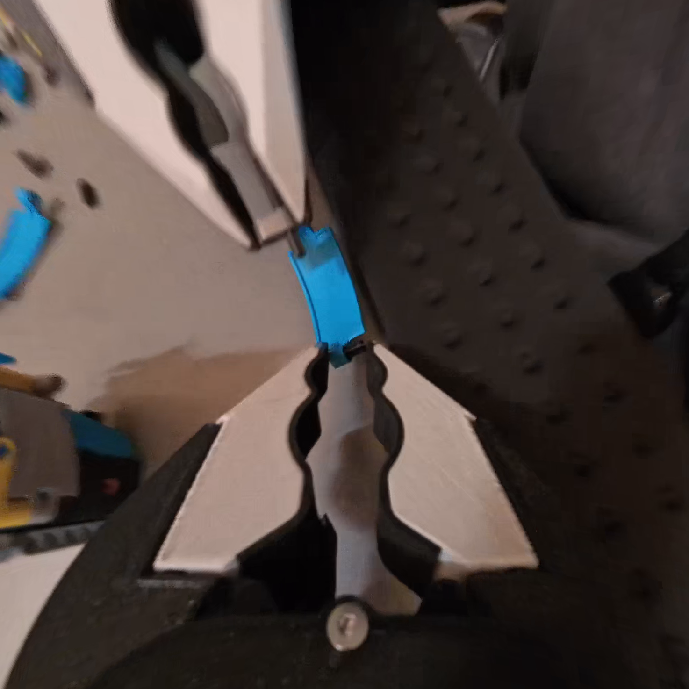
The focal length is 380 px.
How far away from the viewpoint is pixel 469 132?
19.7cm

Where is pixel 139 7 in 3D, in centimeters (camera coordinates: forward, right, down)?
(13.5, -6.6, -10.7)

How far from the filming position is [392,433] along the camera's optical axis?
0.327 ft

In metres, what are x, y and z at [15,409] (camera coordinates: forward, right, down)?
(0.112, -0.097, 0.020)

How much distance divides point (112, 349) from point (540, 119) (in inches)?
9.35

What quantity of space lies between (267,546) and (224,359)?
0.442ft

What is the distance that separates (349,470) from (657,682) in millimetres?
125

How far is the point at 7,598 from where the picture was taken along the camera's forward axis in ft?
0.501

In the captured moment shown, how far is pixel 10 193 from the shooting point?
0.237 m

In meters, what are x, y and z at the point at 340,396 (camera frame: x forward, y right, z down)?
(0.175, -0.002, 0.026)

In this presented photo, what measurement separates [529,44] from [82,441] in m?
0.260

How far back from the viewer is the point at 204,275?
0.205m

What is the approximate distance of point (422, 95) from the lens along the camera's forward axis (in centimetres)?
20.9

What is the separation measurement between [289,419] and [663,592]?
0.466 ft

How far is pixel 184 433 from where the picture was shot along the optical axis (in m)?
0.174

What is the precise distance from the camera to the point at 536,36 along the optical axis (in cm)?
18.7

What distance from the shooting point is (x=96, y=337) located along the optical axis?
0.196m
